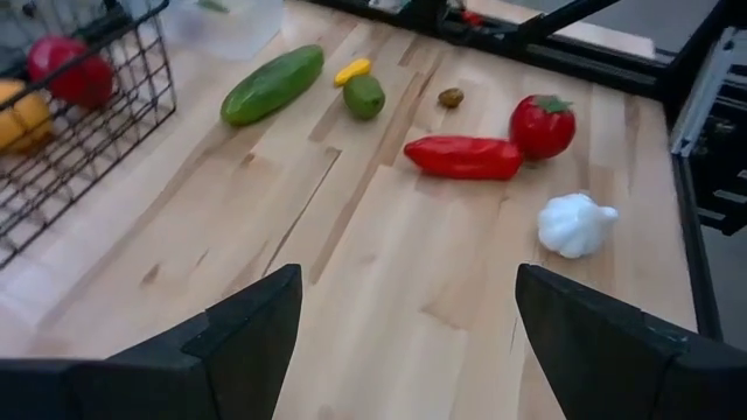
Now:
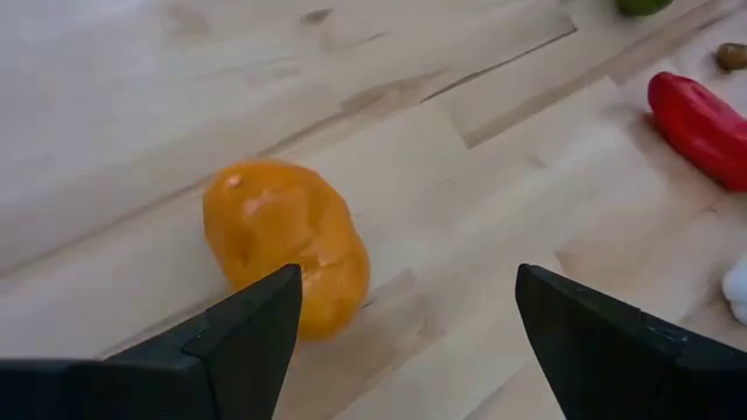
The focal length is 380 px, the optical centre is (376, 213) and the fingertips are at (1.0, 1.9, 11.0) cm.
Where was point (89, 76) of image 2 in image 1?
out of view
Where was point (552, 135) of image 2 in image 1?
[368, 231]
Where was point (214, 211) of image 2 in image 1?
out of view
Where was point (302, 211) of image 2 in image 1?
out of view
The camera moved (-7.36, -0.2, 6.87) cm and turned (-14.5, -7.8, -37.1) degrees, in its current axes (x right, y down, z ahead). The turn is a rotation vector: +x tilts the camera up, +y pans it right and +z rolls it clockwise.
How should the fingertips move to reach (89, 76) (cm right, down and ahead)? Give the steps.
Match in image 1: out of view, so can't triangulate
Depth by eye ≈ 20.5 cm
Right of the camera ≈ -15.8 cm
Down from the camera ≈ -7.5 cm
From the fingertips = (right, down, depth) - fingertips = (-15.8, -7.5, 20.5) - (1.0, 1.9, 11.0) = (-16.8, -9.4, 9.5) cm
Would closing now pinch that exact spot? no
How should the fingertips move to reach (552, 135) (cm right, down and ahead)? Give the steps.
Match in image 1: (368, 231)
Lens distortion: small
Without the rotation = (368, 231) rotated by (14.5, 7.8, 37.1) degrees = (438, 148)
Shift in x = 438 - 552 = -114 px
Pixels from centre = 438 - 376 = 62 px
Depth = (focal length × move right - pixels from centre × move ahead) / shift = (380 × (-7.36) - 62 × 6.87) / (-114) = (-2796.8 - 425.94) / (-114) = -3222.74 / (-114) = 28.3 cm
Right of the camera = (x - centre x) × depth / focal length = (552 - 376) × 28.3 / 380 = 13.1 cm
Down from the camera = (y - centre y) × depth / focal length = (135 - 213) × 28.3 / 380 = -5.8 cm
From the fingertips = (right, down, depth) - fingertips = (13.1, -5.8, 28.3) - (1.0, 1.9, 11.0) = (12.1, -7.7, 17.3) cm
Would closing now pinch that exact spot? no
